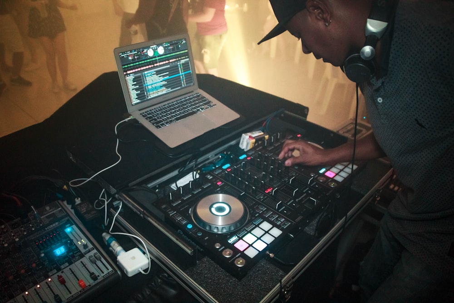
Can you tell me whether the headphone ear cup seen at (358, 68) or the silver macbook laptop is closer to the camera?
headphone ear cup
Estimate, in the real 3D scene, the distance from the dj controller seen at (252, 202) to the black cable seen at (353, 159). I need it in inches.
12
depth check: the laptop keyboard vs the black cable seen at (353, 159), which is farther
laptop keyboard
